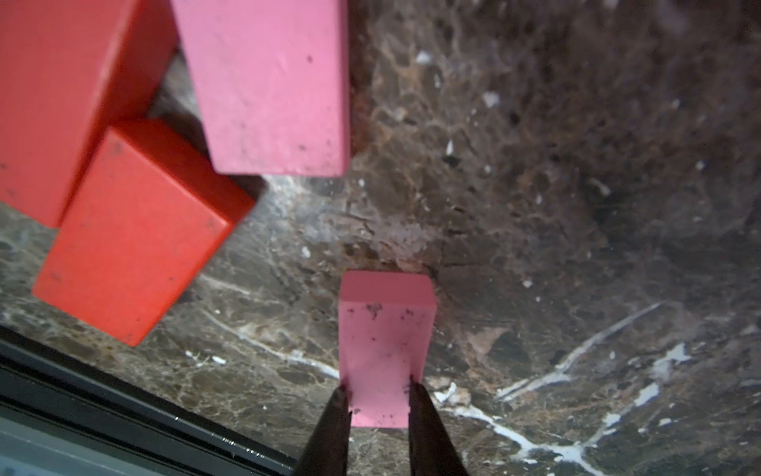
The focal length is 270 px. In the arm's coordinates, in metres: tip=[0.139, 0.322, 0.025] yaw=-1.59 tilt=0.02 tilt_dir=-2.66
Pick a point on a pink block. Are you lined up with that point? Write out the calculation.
Pink block: at (387, 303)
Going straight down, the gripper lands at: (379, 394)
Gap right in the picture ≈ 0.002 m
Gap up in the picture ≈ 0.038 m
Picture right, in the arm's axes = (cos(yaw), sin(yaw)) = (cos(-1.59), sin(-1.59)) = (-0.019, -1.000)
Picture up, in the arm's axes = (-sin(yaw), cos(yaw)) = (1.000, -0.019)
Move = gap right · picture right + gap up · picture up = 0.002 · (-0.019, -1.000) + 0.038 · (1.000, -0.019) = (0.038, -0.003) m
Goal = tip + move = (0.139, 0.322) + (0.038, -0.003) = (0.177, 0.319) m
Distance to move = √(0.038² + (-0.003)²) = 0.038 m
Lined up (within 0.02 m)? 0.038 ≥ 0.02, so no
